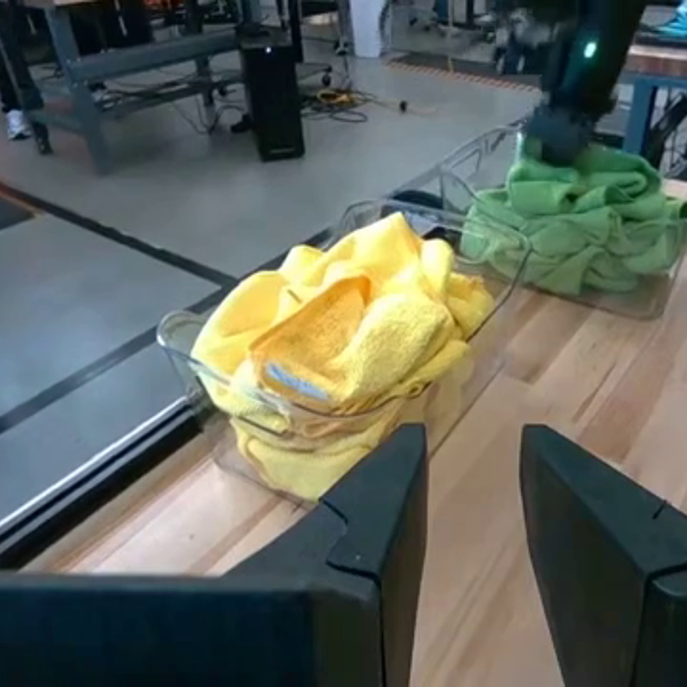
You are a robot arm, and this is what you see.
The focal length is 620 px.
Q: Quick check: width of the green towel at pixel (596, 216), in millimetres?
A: 193 millimetres wide.
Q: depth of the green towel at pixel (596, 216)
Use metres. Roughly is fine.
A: Estimated at 0.57 metres.
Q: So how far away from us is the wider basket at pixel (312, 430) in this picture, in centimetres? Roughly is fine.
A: The wider basket at pixel (312, 430) sits about 35 centimetres away.
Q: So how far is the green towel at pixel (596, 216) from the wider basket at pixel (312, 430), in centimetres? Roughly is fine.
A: Somewhere around 36 centimetres.
